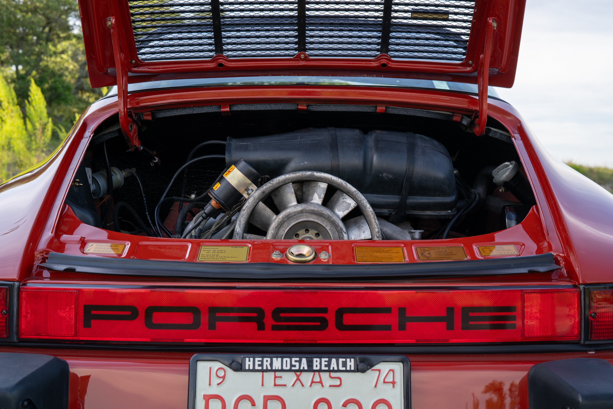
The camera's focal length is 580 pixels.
Along the camera's viewing axis, the ignition coil located at 232,188 is 114.9cm out.
The z-distance from the camera to point 388,319 is 83.3cm.
The distance from the camera to the black rubber trim strip located at 326,348 is 84.4cm.
The black rubber seal located at 297,271 appears at a camera distance of 84.2cm.
From where the picture was taken, the red taillight lens located at 302,316 is about 83.5cm away.
From the look of it, point 35,337 is 83.8cm from the camera.
The distance from the camera to point 417,326 is 83.4cm.
